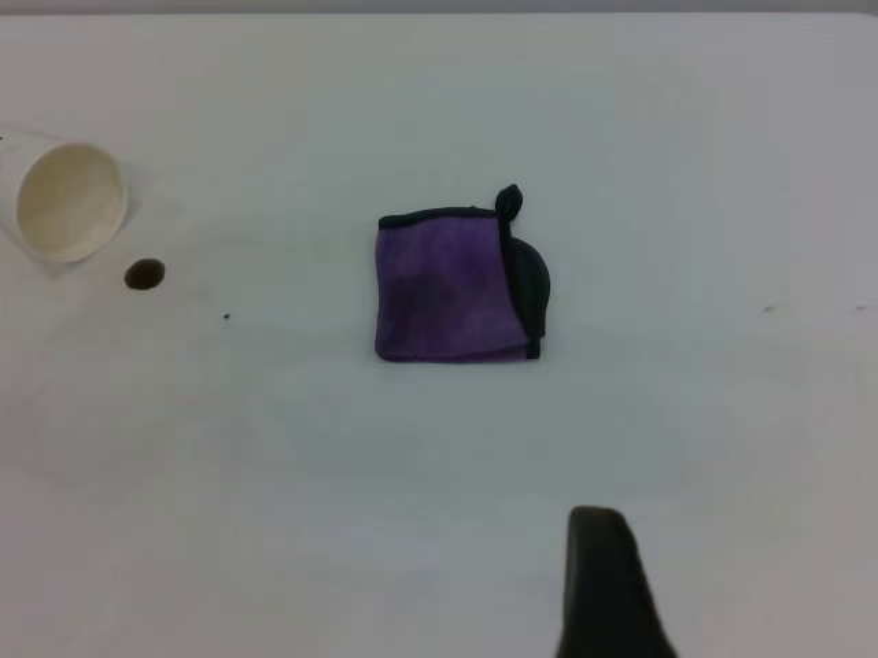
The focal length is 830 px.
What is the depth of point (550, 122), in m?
0.674
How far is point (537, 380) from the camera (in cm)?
54.5
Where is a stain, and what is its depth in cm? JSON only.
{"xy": [144, 274], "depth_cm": 60.8}
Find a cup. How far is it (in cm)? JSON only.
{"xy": [62, 188], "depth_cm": 61.4}
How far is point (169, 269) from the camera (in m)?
0.610
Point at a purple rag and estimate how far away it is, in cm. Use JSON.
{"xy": [461, 287], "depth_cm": 57.8}
